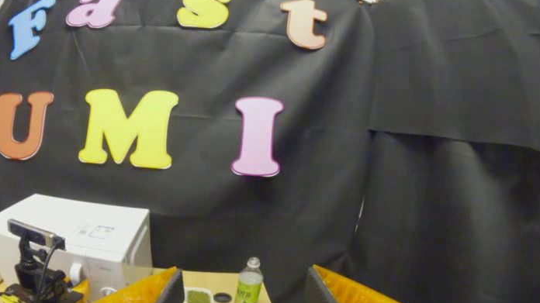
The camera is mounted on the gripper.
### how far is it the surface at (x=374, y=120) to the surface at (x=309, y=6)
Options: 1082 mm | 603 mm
603 mm

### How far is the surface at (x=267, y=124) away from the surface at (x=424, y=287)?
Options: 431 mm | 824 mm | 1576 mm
824 mm

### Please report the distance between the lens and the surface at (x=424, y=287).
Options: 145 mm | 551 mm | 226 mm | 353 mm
551 mm

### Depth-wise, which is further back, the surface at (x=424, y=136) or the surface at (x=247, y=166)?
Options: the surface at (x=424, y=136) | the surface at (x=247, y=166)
the surface at (x=247, y=166)

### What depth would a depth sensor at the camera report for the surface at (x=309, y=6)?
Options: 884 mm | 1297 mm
884 mm

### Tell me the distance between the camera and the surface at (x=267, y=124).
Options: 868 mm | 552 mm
868 mm

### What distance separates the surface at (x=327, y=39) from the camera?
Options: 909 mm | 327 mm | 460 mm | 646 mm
909 mm

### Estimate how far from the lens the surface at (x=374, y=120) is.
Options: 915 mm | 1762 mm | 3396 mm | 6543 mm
915 mm

